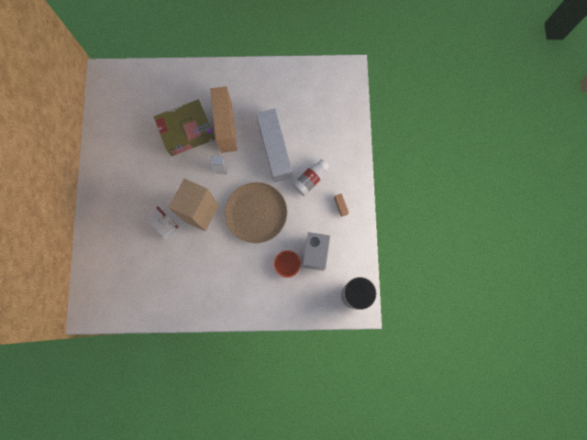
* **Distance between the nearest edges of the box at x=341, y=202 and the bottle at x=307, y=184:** 0.05 metres
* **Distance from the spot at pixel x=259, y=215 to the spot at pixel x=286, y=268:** 0.15 metres
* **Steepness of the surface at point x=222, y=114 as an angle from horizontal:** 0 deg
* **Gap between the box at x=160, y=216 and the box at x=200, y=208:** 0.02 metres
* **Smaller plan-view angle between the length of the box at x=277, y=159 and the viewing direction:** 15 deg
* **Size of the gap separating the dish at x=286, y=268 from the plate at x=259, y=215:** 0.04 metres
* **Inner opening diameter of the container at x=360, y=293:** 0.07 metres
